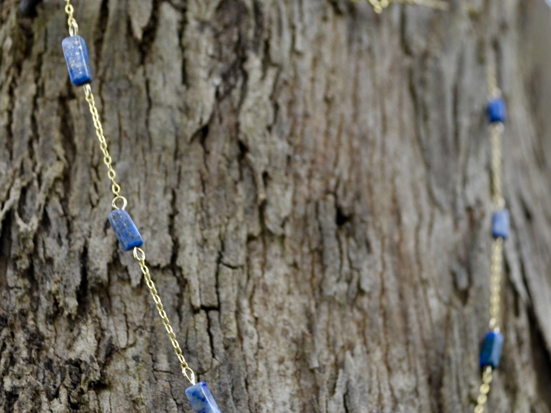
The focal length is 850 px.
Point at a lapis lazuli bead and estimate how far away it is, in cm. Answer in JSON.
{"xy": [77, 60], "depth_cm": 19.3}
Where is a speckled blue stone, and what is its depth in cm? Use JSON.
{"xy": [204, 406], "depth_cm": 17.9}
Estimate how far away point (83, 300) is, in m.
0.186
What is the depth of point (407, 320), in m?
0.207
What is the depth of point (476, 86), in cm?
24.1
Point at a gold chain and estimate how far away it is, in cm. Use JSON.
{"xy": [163, 314], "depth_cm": 18.6}
